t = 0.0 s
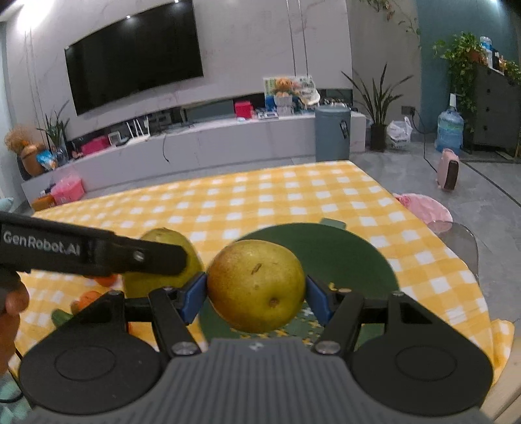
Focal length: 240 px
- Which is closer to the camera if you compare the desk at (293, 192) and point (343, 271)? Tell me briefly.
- Closer: point (343, 271)
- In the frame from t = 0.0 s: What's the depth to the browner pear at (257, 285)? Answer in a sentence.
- The camera is 4.4 inches from the browner pear at (257, 285).
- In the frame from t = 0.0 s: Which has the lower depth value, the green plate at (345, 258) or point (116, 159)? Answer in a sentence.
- That would be the green plate at (345, 258).
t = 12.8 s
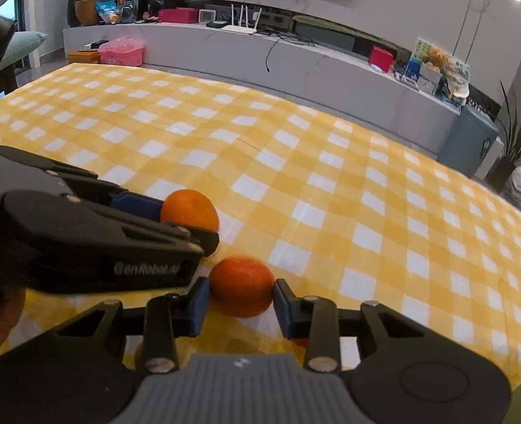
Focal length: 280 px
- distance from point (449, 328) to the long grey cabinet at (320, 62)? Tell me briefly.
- approx 60.1 inches
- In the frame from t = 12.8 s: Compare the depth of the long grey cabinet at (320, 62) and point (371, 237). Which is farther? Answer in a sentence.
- The long grey cabinet at (320, 62) sits farther back.
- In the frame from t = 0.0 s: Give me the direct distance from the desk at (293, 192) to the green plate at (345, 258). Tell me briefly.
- Close to 11.2 inches.
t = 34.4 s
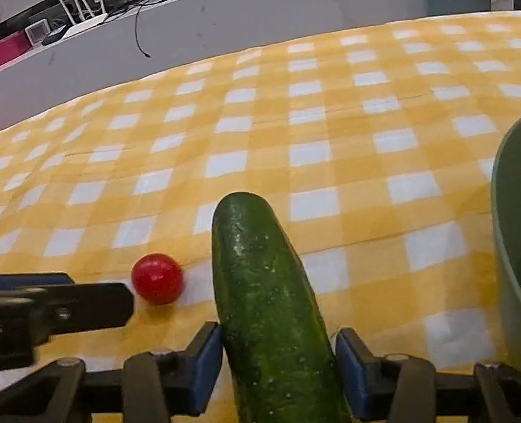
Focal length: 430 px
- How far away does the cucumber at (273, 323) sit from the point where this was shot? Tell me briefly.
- 5.3 inches.
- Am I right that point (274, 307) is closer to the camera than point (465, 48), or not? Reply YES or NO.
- YES
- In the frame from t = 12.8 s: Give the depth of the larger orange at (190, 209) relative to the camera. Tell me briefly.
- Estimated at 7.0 inches.
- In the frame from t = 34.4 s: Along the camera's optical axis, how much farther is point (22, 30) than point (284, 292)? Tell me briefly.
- by 63.8 inches
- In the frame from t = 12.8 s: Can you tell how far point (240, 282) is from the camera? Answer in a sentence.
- I'd say 5.3 inches.
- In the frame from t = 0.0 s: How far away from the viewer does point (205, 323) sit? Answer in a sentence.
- The camera is 8.6 inches from point (205, 323).
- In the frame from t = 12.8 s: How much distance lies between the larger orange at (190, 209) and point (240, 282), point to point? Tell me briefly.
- Somewhere around 2.7 inches.
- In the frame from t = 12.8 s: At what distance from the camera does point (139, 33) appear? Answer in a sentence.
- I'd estimate 60.7 inches.
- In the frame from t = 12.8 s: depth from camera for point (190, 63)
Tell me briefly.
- Estimated at 63.3 inches.
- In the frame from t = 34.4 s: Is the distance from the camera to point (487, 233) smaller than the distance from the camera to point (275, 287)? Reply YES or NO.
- NO
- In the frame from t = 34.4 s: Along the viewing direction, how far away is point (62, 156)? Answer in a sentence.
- Its depth is about 16.0 inches.
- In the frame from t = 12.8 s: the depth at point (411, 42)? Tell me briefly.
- Roughly 51.3 inches.
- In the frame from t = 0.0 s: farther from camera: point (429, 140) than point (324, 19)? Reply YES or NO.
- YES
